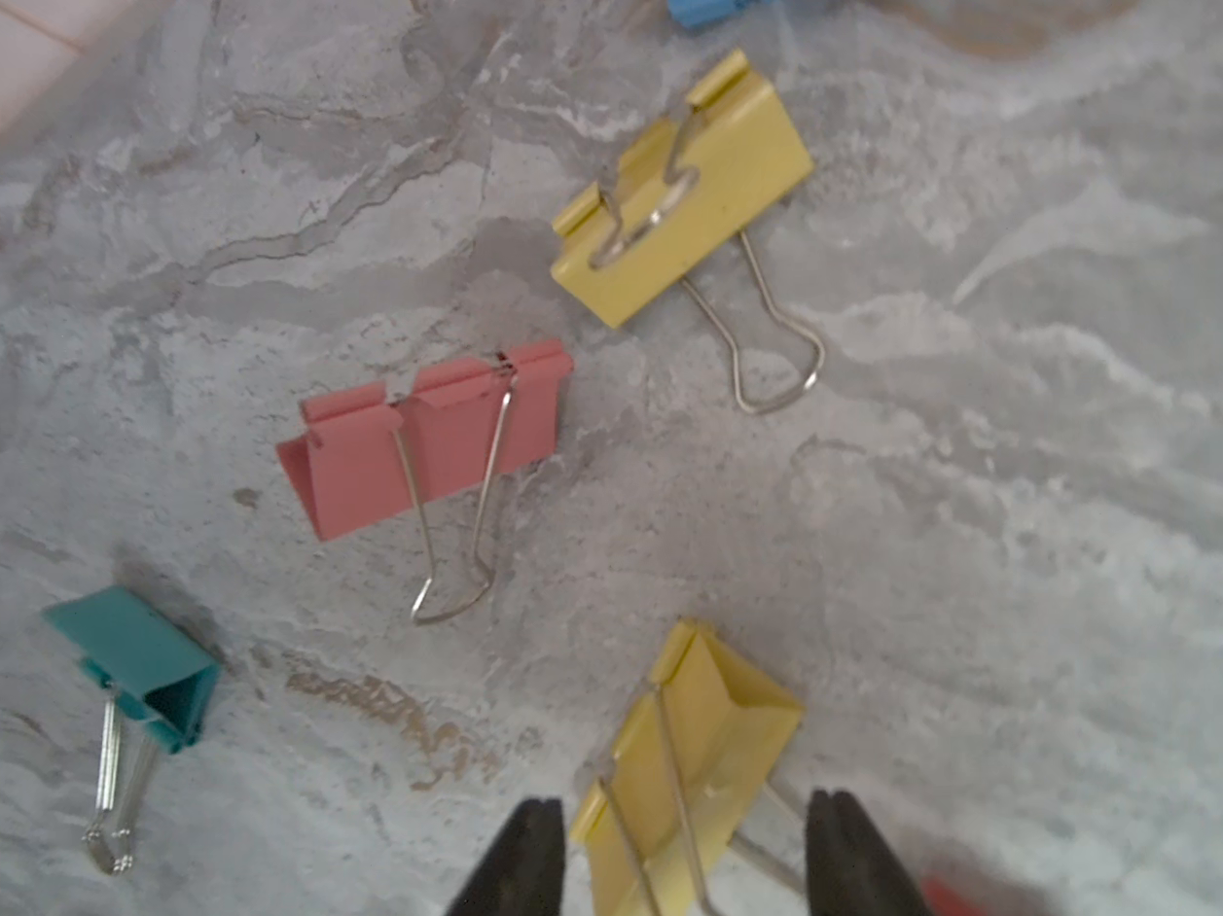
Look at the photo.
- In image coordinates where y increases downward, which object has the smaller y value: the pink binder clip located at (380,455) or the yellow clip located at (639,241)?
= the yellow clip
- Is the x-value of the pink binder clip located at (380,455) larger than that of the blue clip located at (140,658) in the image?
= yes
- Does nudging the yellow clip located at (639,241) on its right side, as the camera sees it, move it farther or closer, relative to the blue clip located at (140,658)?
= closer
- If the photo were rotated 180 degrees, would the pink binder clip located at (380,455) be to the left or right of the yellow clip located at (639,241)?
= right
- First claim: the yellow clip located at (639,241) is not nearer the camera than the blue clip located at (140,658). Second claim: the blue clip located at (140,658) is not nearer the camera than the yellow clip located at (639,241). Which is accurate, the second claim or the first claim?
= the second claim
